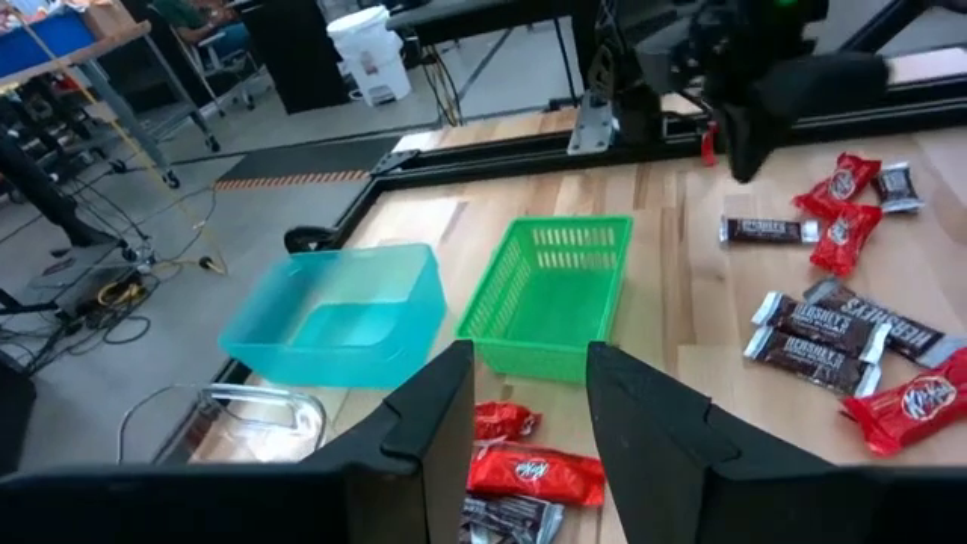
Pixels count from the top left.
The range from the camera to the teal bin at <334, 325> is 510 millimeters.
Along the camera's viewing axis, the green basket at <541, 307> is 443 millimeters out.
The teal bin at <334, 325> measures 201 millimeters across.
